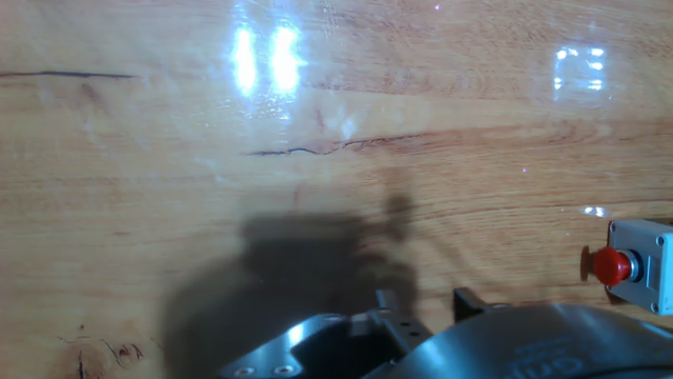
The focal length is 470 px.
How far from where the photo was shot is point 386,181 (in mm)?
426

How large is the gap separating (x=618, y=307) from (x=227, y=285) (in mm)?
386

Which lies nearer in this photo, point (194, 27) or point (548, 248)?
point (194, 27)

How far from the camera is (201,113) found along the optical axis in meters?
0.394

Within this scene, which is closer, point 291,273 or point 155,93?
point 155,93

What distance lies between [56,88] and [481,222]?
0.378 metres

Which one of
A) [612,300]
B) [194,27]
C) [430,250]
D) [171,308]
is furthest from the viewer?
[612,300]

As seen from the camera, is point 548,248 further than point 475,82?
Yes

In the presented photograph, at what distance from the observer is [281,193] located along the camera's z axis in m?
0.412

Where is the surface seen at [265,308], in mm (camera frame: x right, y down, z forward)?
(-69, 104, 423)

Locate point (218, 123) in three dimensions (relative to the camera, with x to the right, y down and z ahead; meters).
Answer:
(-0.104, -0.056, 0.397)

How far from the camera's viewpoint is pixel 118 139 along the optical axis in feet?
1.266

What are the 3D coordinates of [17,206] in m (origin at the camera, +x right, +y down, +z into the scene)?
(-0.260, 0.012, 0.380)

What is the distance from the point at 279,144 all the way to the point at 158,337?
196 millimetres

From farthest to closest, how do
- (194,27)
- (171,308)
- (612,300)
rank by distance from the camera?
(612,300) > (171,308) > (194,27)

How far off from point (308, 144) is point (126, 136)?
0.147 metres

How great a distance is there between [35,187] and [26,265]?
6.4 centimetres

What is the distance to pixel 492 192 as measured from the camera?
445 mm

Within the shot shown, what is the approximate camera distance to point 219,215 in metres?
0.407

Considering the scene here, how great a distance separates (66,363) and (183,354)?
0.311ft

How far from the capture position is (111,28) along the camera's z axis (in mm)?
375

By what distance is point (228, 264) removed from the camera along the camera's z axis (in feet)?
1.356

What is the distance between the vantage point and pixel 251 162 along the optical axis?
40.5cm
